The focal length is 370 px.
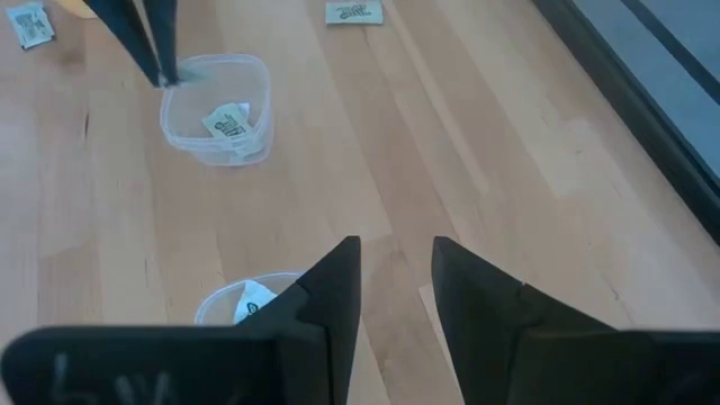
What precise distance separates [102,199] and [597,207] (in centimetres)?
41.9

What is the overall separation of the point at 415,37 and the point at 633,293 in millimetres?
302

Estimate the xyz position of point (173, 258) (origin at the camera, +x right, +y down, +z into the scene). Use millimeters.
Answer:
(-148, 44, 289)

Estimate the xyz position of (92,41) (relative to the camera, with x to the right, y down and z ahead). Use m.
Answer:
(-0.284, -0.172, 0.384)

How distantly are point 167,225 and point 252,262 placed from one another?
0.266ft

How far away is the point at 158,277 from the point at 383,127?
0.739 feet

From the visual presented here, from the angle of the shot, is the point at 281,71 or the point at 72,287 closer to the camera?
the point at 72,287

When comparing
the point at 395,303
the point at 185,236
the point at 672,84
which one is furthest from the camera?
the point at 672,84

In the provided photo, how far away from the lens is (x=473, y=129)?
0.33 m

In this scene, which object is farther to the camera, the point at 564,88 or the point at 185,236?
the point at 564,88

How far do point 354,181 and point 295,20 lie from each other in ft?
0.67

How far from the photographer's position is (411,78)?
35.8 centimetres

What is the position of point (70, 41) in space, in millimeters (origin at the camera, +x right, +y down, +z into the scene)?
(-307, -172, 383)

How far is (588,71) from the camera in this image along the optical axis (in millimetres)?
355

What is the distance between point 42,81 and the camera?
362mm

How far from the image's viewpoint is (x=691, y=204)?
0.30m

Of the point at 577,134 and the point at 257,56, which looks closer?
the point at 577,134

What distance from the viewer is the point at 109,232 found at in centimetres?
29.8

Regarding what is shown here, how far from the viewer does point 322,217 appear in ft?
0.99

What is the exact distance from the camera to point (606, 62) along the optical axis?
0.34m

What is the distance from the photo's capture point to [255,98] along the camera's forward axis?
0.33 m

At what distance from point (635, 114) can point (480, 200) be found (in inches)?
6.55

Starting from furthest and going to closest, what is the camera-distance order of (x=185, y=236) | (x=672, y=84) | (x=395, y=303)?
(x=672, y=84) > (x=185, y=236) > (x=395, y=303)
